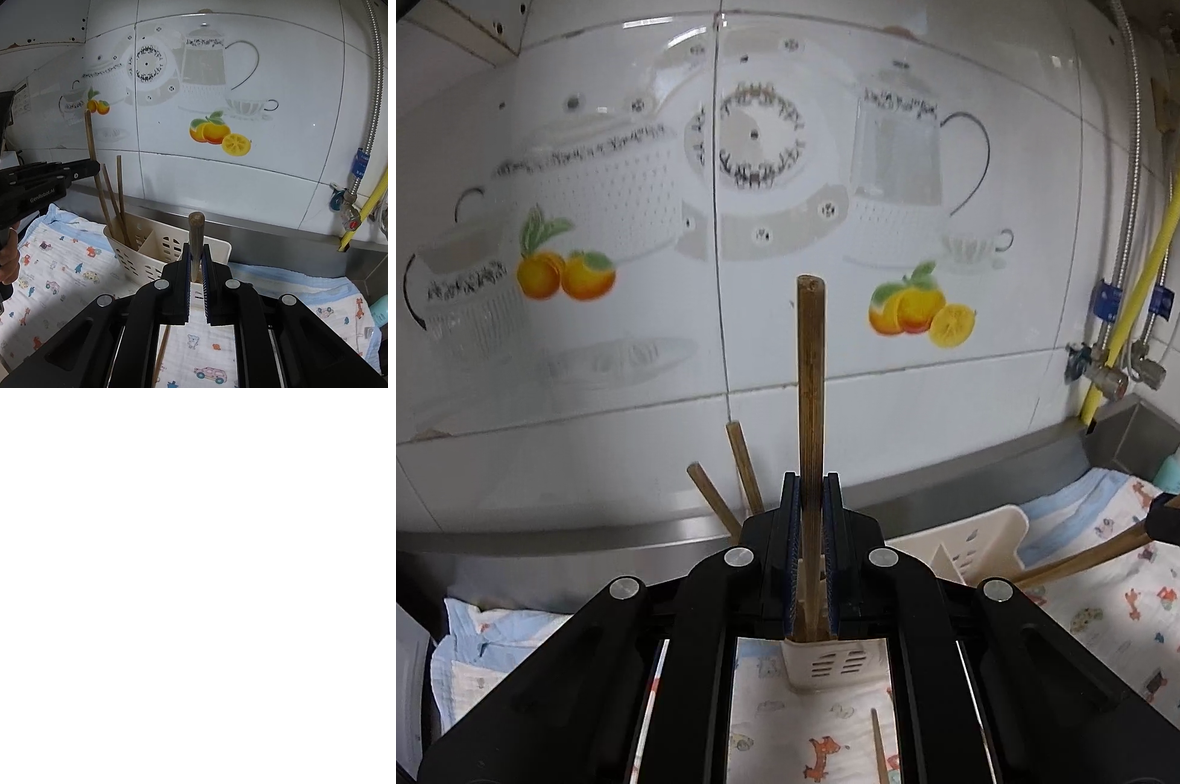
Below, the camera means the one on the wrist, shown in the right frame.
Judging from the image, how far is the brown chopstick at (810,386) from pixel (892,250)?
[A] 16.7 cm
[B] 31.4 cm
[A]
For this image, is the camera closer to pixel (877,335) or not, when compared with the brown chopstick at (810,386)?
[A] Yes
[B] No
[B]
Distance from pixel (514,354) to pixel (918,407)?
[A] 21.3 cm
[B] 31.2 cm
[B]
